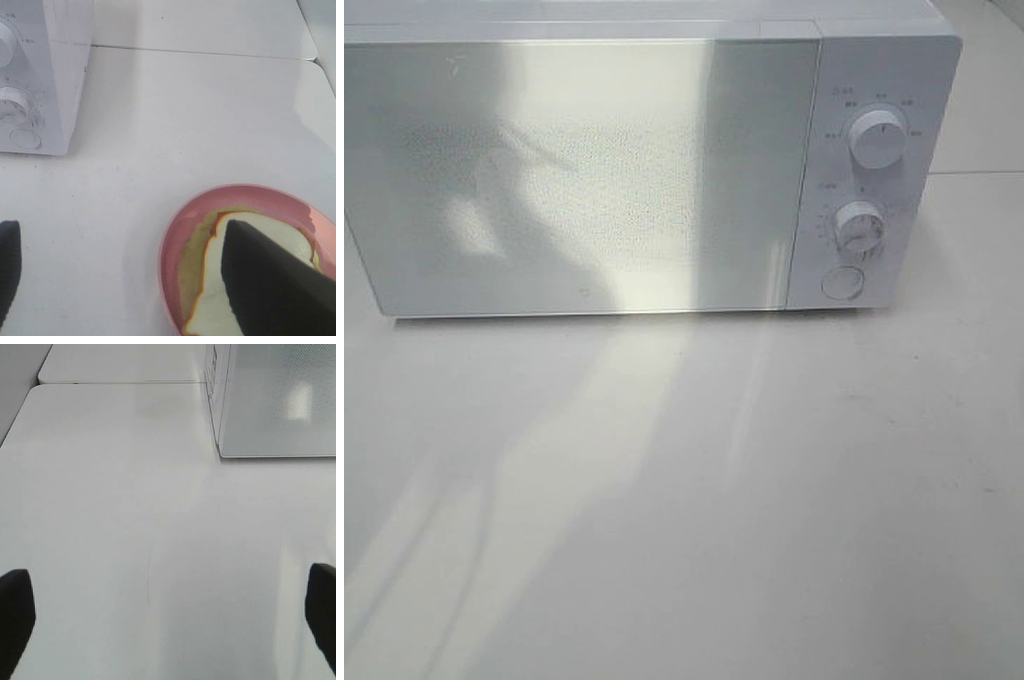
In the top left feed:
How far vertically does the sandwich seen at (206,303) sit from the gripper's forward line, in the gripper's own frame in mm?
Down by 160 millimeters

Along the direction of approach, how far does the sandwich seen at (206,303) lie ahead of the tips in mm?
139 millimeters

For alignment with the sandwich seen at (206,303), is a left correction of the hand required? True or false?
False

